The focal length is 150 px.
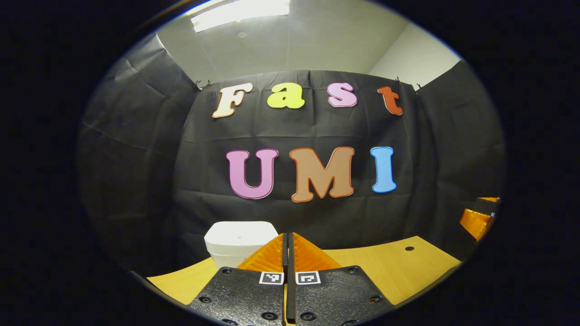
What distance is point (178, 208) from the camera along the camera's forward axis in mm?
695

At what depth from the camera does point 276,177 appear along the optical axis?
2.315 ft

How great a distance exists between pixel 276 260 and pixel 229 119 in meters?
0.88

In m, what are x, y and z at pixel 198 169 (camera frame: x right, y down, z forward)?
(-0.563, 0.031, 0.754)

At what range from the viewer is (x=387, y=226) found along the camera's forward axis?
1.938ft

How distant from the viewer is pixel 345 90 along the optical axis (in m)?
0.70

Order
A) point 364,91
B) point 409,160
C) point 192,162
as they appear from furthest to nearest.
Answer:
point 192,162 → point 364,91 → point 409,160

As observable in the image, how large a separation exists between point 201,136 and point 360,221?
3.648 ft

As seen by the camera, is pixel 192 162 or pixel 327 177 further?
pixel 192 162

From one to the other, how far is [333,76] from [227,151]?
2.811 feet

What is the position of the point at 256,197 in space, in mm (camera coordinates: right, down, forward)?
(-175, 194, 710)

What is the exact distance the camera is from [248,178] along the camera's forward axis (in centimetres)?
73.2

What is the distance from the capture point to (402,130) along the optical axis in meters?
0.60

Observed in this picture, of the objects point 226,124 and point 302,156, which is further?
point 226,124

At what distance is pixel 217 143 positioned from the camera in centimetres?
77.3

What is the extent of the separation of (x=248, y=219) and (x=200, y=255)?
55.9 centimetres

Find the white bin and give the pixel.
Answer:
[240, 241]

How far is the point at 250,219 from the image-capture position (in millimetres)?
703
